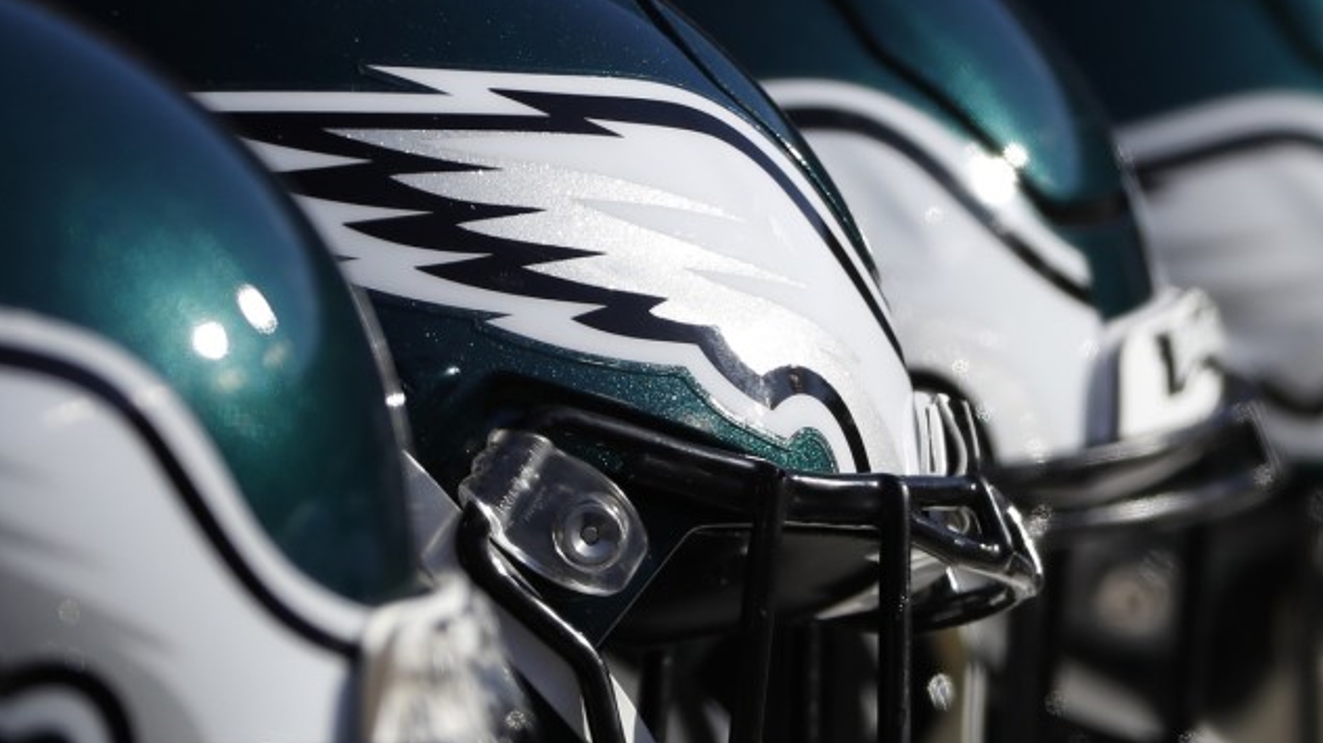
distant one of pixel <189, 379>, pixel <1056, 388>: Pixel <1056, 388>
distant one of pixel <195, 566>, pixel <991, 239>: Pixel <991, 239>
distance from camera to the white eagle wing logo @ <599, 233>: 909 millimeters
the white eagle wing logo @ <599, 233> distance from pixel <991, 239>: 143 millimeters
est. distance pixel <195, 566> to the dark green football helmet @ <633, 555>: 126 millimeters
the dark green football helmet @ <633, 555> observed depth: 902 millimeters
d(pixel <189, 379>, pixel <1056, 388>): 279 millimeters
